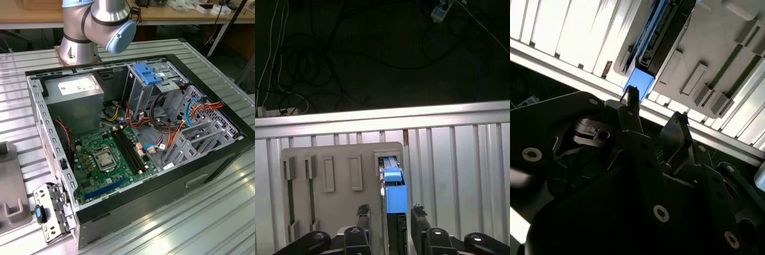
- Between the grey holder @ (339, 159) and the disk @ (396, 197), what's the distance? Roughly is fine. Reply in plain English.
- I get 17 centimetres.
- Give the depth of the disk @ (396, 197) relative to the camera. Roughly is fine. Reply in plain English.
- It's 20 centimetres away.
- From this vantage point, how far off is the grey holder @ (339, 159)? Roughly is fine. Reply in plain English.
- About 35 centimetres.
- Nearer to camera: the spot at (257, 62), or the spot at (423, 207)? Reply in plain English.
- The spot at (423, 207), it seems.
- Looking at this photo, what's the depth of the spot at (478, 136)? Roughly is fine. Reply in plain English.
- Its depth is about 37 centimetres.
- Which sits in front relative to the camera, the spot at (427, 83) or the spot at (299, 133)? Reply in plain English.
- The closer one is the spot at (299, 133).
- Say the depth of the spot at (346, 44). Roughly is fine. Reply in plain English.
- Its depth is about 119 centimetres.
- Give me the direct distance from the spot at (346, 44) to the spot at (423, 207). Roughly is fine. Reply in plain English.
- Around 107 centimetres.
